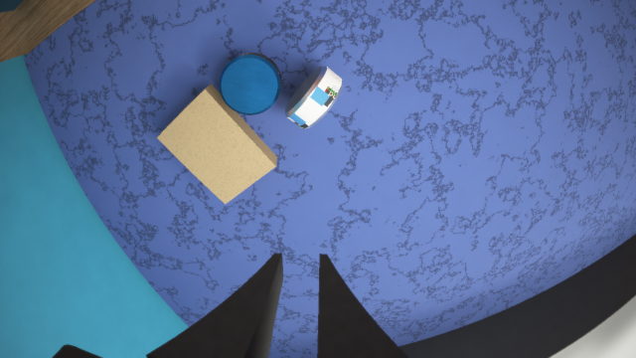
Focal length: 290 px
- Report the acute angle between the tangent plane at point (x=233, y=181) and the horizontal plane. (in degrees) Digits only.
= 0
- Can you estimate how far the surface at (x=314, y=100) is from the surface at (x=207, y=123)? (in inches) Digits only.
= 6
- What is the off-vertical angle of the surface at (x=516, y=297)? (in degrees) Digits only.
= 90
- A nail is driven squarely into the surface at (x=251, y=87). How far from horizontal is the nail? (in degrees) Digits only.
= 90
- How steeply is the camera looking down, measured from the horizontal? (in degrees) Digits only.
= 59
